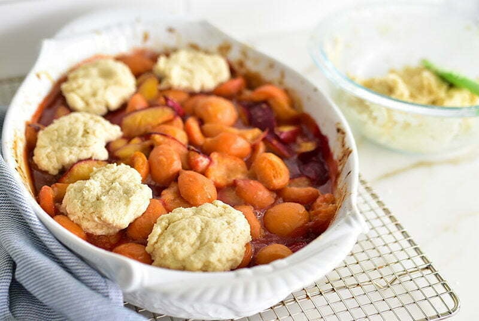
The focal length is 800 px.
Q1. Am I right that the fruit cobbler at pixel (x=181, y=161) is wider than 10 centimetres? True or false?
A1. True

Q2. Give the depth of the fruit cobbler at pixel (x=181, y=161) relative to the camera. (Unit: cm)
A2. About 59.6 centimetres

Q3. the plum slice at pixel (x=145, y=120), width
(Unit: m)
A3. About 0.018 metres

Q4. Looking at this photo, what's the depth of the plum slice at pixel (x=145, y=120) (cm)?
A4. About 62.8 centimetres

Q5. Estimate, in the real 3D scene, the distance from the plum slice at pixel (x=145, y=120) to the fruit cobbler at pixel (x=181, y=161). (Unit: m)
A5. About 0.055 metres

